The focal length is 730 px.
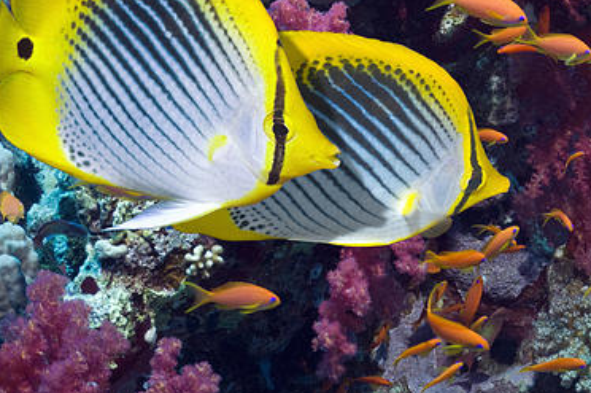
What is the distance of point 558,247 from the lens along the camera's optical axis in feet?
14.0

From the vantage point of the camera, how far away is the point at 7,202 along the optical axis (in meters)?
5.17

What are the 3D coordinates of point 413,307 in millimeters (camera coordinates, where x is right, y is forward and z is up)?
(651, 4035, -592)

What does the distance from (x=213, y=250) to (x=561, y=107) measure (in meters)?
2.16

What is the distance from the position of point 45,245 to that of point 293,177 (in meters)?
4.05

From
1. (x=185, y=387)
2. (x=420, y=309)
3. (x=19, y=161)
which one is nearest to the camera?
(x=185, y=387)

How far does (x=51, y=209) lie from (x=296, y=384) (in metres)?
1.94

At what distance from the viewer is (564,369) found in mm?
3854

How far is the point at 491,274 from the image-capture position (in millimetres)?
4139

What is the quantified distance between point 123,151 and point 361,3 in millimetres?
3779

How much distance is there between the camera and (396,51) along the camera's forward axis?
127 centimetres

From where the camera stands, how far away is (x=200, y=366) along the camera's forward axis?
3388 millimetres

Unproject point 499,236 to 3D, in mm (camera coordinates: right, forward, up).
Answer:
(1031, 3652, -203)

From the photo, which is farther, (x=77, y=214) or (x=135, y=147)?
(x=77, y=214)

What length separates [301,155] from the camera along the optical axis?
43.1 inches

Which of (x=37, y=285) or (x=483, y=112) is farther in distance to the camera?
(x=483, y=112)

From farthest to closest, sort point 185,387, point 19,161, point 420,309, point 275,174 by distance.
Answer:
point 19,161 → point 420,309 → point 185,387 → point 275,174

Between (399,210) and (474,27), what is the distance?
123 inches

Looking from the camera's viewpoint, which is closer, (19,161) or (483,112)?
(483,112)

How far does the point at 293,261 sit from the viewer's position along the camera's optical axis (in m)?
3.86

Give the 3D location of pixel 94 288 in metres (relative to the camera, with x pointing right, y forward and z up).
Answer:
(-0.93, 3.86, -0.42)

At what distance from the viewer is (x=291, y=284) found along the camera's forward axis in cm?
388

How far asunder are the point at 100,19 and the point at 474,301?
9.38ft
